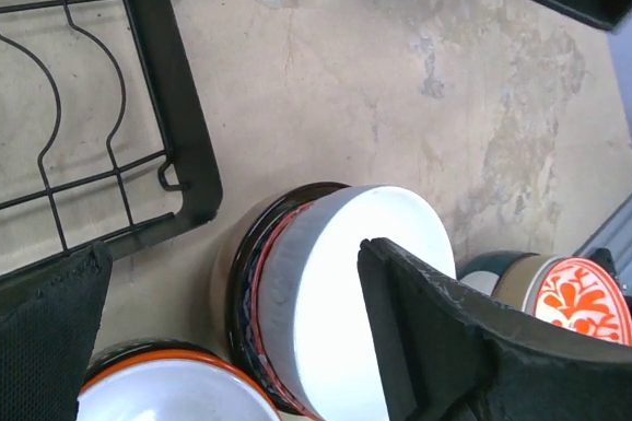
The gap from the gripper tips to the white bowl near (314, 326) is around 0.074 m.
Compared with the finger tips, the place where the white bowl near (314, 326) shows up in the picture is lower.
